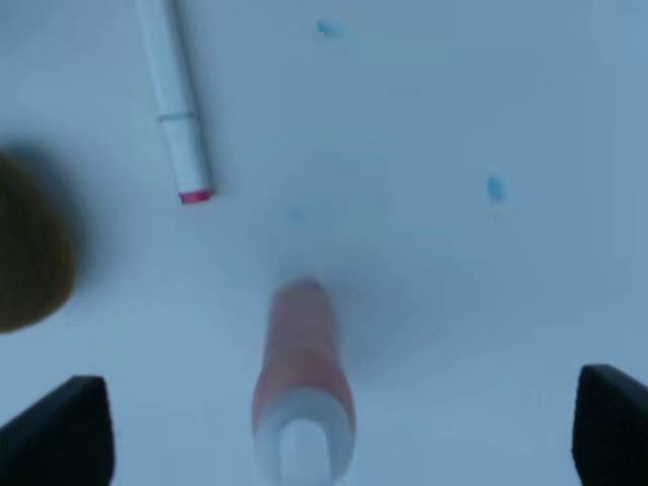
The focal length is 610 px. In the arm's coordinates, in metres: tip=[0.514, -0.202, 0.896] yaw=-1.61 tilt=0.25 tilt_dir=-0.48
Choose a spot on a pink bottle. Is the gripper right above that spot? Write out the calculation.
Pink bottle: pixel (302, 380)
Going straight down, the gripper lands at: (294, 255)
Gap right in the picture ~ -0.004 m
Gap up in the picture ~ -0.022 m
Picture right, in the arm's axes = (cos(yaw), sin(yaw)) = (cos(-1.61), sin(-1.61)) = (-0.039, -0.999)
Picture up, in the arm's axes = (-sin(yaw), cos(yaw)) = (0.999, -0.039)
Move = gap right * picture right + gap up * picture up = -0.004 * (-0.039, -0.999) + (-0.022) * (0.999, -0.039) = (-0.022, 0.005) m
Goal = tip + move = (0.514, -0.202) + (-0.022, 0.005) = (0.492, -0.197) m
Length of the move = sqrt((-0.022)**2 + 0.005**2) = 0.023 m
Lined up (within 0.02 m)? 0.023 >= 0.02, so no
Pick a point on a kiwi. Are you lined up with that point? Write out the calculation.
Kiwi: pixel (30, 254)
Going straight down, the gripper lands at: (294, 255)
Gap right in the picture ~ -0.103 m
Gap up in the picture ~ 0.009 m
Picture right, in the arm's axes = (cos(yaw), sin(yaw)) = (cos(-1.61), sin(-1.61)) = (-0.039, -0.999)
Picture up, in the arm's axes = (-sin(yaw), cos(yaw)) = (0.999, -0.039)
Move = gap right * picture right + gap up * picture up = -0.103 * (-0.039, -0.999) + 0.009 * (0.999, -0.039) = (0.013, 0.103) m
Goal = tip + move = (0.514, -0.202) + (0.013, 0.103) = (0.527, -0.099) m
Length of the move = sqrt(0.013**2 + 0.103**2) = 0.104 m
Lined up (within 0.02 m)? 0.104 >= 0.02, so no
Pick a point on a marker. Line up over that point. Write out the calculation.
Marker: pixel (174, 101)
Going straight down, the gripper lands at: (294, 255)
Gap right in the picture ~ -0.049 m
Gap up in the picture ~ 0.068 m
Picture right, in the arm's axes = (cos(yaw), sin(yaw)) = (cos(-1.61), sin(-1.61)) = (-0.039, -0.999)
Picture up, in the arm's axes = (-sin(yaw), cos(yaw)) = (0.999, -0.039)
Move = gap right * picture right + gap up * picture up = -0.049 * (-0.039, -0.999) + 0.068 * (0.999, -0.039) = (0.070, 0.046) m
Goal = tip + move = (0.514, -0.202) + (0.070, 0.046) = (0.584, -0.156) m
Length of the move = sqrt(0.070**2 + 0.046**2) = 0.084 m
Lined up before the move (within 0.02 m)? 0.084 >= 0.02, so no
